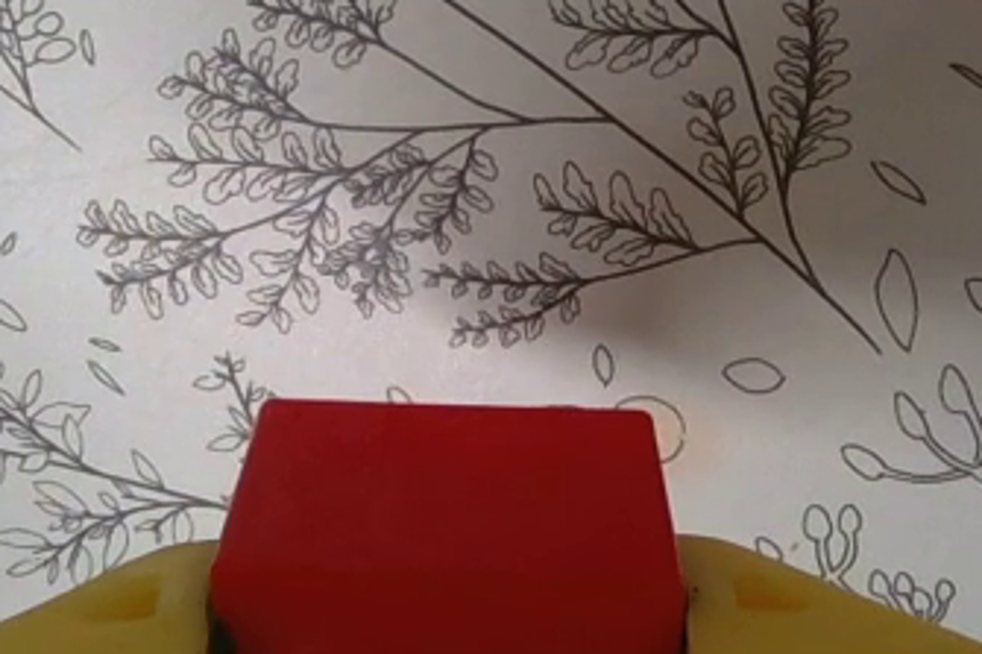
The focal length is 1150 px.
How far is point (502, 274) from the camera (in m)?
0.127
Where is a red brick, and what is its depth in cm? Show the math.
Location: (444, 552)
Edge pixels: (215, 636), (684, 636)
Span in the image = 684 - 215 = 469 px
Actual span ≈ 3.2 cm
Depth = focal length * actual span / span in the image = 1150 * 3.2 / 469 = 7.8 cm
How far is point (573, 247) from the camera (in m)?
0.125
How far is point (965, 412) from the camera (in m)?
0.123
